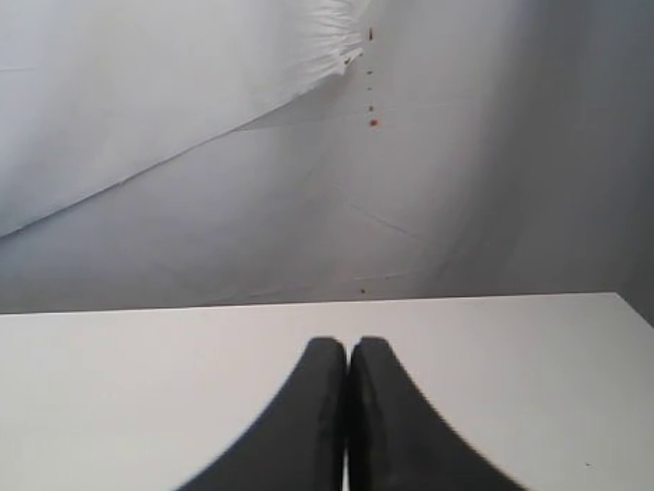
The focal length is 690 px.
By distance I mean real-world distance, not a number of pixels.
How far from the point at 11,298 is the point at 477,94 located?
71.0cm

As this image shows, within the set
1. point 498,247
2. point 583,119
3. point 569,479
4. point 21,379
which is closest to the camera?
point 569,479

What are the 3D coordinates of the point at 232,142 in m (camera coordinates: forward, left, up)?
(0.934, 0.128, 0.140)

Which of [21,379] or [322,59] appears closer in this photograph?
[21,379]

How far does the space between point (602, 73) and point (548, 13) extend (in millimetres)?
113

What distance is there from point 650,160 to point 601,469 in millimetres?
634

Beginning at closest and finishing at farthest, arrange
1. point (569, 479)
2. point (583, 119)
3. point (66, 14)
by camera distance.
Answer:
point (569, 479) → point (66, 14) → point (583, 119)

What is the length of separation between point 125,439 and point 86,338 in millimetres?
176

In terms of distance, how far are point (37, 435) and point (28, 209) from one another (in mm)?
515

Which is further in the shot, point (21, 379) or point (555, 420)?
point (21, 379)

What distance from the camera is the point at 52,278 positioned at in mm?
988

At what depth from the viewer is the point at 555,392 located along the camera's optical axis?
1.800 feet

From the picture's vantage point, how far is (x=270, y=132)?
0.933 m

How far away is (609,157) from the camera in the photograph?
3.168 feet

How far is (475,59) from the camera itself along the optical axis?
0.915 metres

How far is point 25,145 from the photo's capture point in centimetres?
92.0

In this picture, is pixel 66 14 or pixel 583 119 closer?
pixel 66 14

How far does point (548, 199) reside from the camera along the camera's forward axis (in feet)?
3.233

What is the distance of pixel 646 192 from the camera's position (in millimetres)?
984

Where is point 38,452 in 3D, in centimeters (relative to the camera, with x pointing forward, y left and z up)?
(49.3, 20.1, -14.4)

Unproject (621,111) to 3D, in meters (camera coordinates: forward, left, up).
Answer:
(0.944, -0.403, 0.184)

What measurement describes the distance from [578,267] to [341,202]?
36.8cm

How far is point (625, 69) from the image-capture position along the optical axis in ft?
3.031
